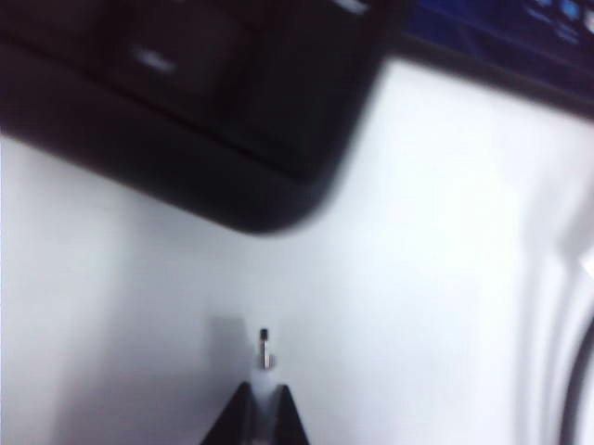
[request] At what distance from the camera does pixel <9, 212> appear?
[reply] 3.4 in
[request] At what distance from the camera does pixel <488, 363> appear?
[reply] 5.5 in
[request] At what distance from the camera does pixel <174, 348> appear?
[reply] 3.9 in
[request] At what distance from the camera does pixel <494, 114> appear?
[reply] 5.6 in
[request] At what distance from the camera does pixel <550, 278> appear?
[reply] 6.0 in
